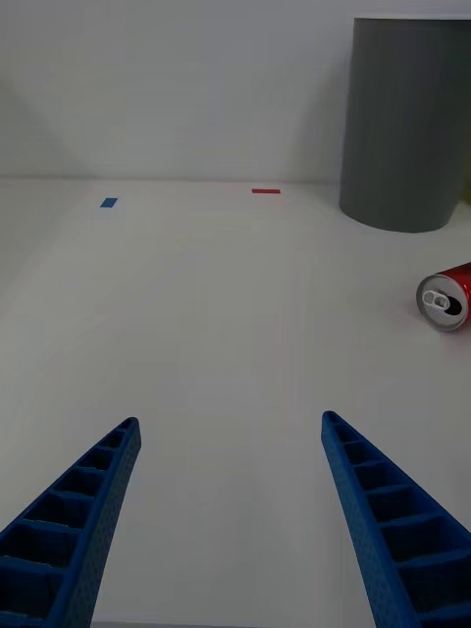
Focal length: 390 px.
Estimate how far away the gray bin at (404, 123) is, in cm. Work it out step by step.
Physical size ≈ 22.9 cm
Opposite edges: (401, 231), (415, 19)
Size in the image = √((415 - 401)² + (231 - 19)²) = 212 px
Depth = focal length · physical size / size in the image = 390 · 22.9 / 212 = 42.1 cm
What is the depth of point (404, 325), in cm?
36.1
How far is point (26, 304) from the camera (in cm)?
37.7
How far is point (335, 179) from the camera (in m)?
0.65
